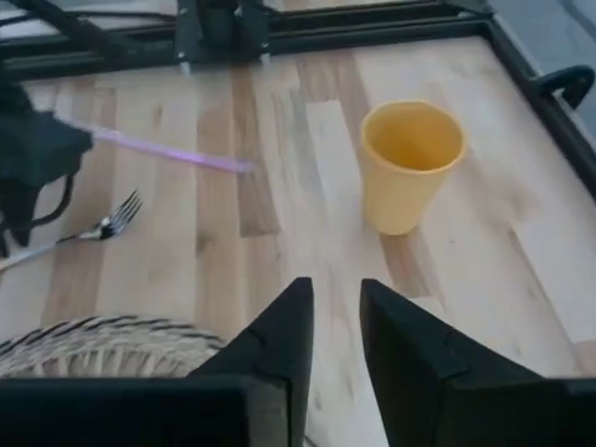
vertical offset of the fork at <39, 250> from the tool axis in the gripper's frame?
Down by 0.097 meters
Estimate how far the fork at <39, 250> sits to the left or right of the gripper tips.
Left by 0.256 meters
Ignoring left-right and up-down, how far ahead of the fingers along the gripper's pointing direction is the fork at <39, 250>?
Approx. 0.247 meters
